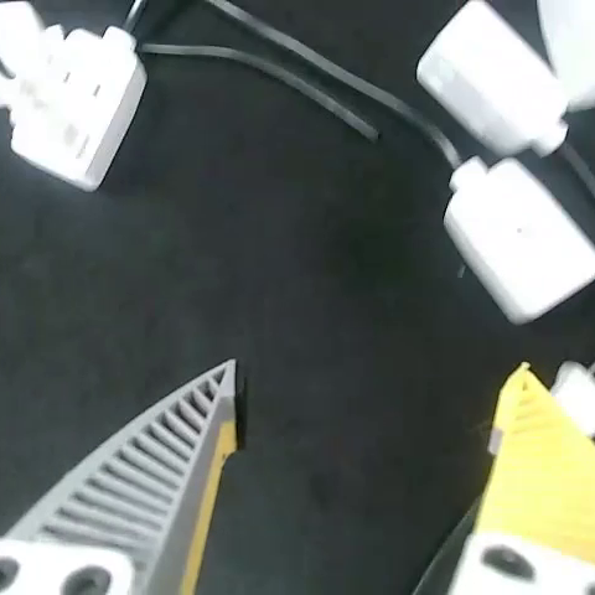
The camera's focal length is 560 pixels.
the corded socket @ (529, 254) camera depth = 19.3 centimetres
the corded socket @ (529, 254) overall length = 5.7 centimetres
